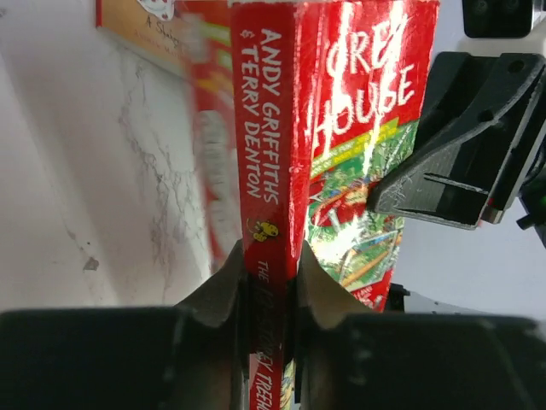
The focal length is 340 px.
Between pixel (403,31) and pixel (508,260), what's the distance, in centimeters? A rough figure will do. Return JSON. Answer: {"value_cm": 71}
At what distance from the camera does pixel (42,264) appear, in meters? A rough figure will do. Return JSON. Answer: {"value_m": 0.15}
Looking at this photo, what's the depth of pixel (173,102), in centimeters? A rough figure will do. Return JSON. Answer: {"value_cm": 25}
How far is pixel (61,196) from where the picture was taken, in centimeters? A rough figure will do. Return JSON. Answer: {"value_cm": 16}
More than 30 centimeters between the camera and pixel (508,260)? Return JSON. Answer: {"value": true}
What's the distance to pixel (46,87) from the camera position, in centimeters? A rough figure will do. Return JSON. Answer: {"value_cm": 15}
